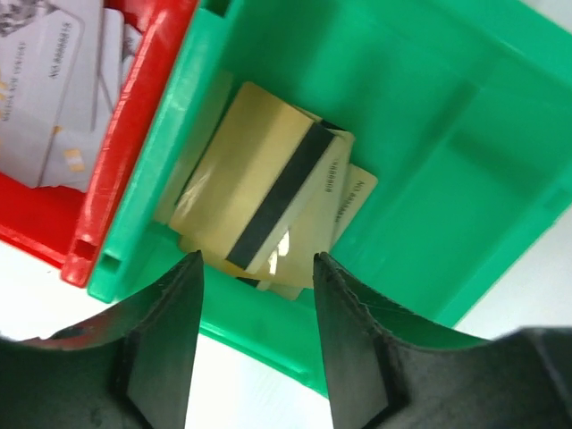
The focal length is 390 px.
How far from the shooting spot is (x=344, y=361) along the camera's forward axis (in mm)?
94

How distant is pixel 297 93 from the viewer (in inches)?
7.03

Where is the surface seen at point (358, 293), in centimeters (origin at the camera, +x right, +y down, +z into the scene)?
(1.9, 2.1, 10.2)

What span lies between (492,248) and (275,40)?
0.120 metres

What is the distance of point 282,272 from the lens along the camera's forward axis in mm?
209

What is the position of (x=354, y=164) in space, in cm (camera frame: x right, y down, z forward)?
(3.3, -2.5, 19.2)

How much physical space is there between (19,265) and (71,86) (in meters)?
0.125

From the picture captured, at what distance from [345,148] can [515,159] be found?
6.9 centimetres

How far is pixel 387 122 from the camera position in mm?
184

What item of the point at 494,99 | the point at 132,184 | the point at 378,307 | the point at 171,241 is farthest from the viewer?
the point at 171,241

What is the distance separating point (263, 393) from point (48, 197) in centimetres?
18.4

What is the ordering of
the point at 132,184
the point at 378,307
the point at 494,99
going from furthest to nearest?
the point at 494,99 > the point at 132,184 > the point at 378,307

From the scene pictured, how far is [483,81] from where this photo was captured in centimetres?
16.9

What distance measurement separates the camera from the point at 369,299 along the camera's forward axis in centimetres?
9.7

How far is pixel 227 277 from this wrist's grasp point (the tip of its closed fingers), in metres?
0.064

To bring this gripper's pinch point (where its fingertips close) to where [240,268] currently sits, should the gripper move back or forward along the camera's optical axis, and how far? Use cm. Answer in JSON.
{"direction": "forward", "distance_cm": 5.8}

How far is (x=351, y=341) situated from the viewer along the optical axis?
8.7 centimetres

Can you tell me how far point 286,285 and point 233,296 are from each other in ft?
0.100

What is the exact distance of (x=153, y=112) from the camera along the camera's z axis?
0.112m

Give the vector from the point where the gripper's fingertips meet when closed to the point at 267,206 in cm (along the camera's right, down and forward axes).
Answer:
(0.2, -2.1, 4.2)

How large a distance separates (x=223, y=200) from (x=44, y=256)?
0.086m

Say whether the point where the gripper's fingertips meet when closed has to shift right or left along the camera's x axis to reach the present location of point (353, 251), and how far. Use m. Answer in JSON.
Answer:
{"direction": "right", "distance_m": 0.046}

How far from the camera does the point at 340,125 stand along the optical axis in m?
0.185

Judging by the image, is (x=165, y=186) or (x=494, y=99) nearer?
(x=165, y=186)

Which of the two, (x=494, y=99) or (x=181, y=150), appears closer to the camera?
(x=181, y=150)

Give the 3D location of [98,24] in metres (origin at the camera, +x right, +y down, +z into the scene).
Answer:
(-0.080, -0.081, 0.159)

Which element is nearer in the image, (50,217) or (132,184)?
(132,184)
